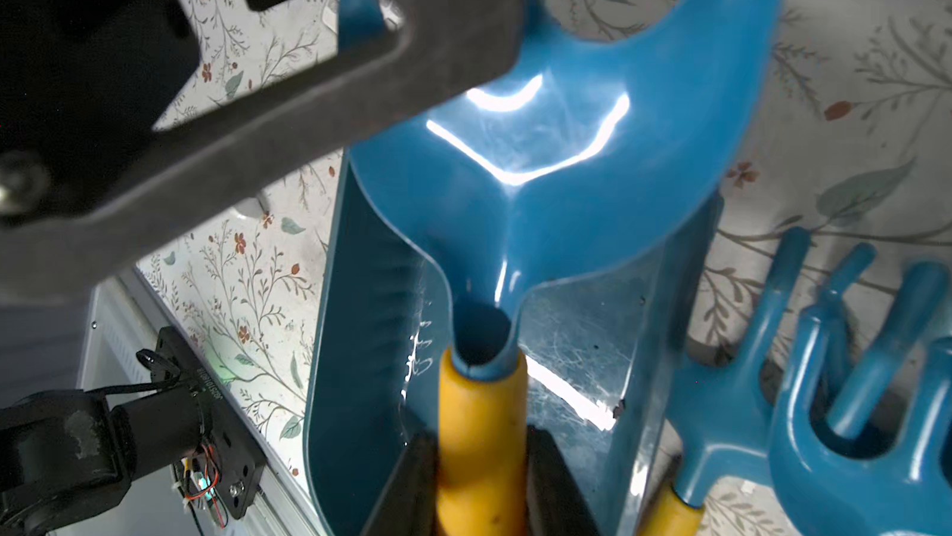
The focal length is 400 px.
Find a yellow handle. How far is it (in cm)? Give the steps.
Position in the image: (481, 485)
Opposite edges: (438, 468), (525, 470)
Span in pixels = √((525 − 438)² + (470 − 468)²) = 87 px
Physical span ≈ 1.7 cm
Depth = focal length × physical span / span in pixels = 400 × 1.7 / 87 = 7.8 cm
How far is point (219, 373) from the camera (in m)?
0.389
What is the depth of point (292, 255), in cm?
32.8
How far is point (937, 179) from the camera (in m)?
0.144
